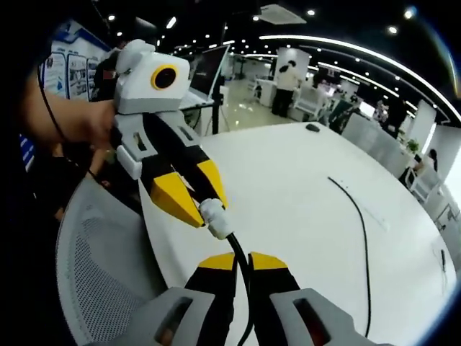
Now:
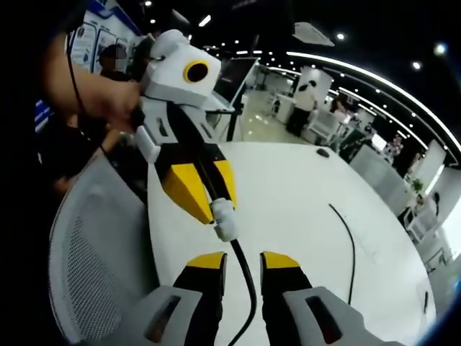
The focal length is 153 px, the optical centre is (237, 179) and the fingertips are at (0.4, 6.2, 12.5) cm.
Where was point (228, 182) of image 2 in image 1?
[214, 181]
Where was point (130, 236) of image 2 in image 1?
[132, 248]
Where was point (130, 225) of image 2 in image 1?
[130, 237]
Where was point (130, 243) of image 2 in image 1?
[132, 255]
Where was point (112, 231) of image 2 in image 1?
[112, 248]
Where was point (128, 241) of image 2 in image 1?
[131, 254]
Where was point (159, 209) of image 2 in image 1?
[155, 216]
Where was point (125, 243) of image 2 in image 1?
[128, 256]
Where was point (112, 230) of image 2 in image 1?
[113, 247]
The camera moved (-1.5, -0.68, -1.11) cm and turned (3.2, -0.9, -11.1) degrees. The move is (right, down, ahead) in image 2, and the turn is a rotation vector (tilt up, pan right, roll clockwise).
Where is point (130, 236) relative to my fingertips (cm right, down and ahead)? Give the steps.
In image 1: (132, 248)
Lens distortion: too large to triangulate
Depth ≈ 23.5 cm
Right of the camera ≈ -21.5 cm
Down from the camera ≈ 11.4 cm
From the fingertips = (right, down, depth) − fingertips = (-21.5, 11.4, 23.5) − (0.4, 6.2, 12.5) = (-21.9, 5.2, 11.0) cm
Between the fingers? no
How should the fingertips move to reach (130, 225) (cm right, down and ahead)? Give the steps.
In image 1: (130, 237)
Lens distortion: too large to triangulate
Depth ≈ 25.2 cm
Right of the camera ≈ -22.3 cm
Down from the camera ≈ 9.5 cm
From the fingertips = (right, down, depth) − fingertips = (-22.3, 9.5, 25.2) − (0.4, 6.2, 12.5) = (-22.7, 3.3, 12.7) cm
Between the fingers? no
